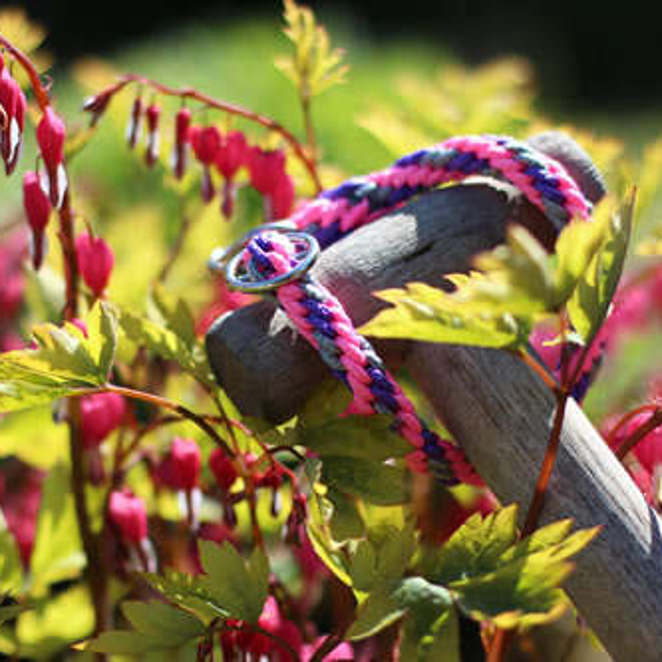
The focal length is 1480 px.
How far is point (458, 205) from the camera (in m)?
0.43
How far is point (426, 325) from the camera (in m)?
0.36
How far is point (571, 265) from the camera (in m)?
0.36
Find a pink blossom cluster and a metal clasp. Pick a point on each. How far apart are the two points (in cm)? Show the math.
Pink blossom cluster: pixel (207, 156), depth: about 47.2 cm
Metal clasp: pixel (239, 257), depth: about 42.4 cm
Gap in the image plane: about 3.6 cm
Depth gap = 47.2 - 42.4 = 4.8 cm
Distance = sqrt(gap in the image plane^2 + depth gap^2) = sqrt(3.6^2 + 4.8^2) = 6.0 cm
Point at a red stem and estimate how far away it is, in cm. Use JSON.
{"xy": [231, 112], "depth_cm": 46.4}
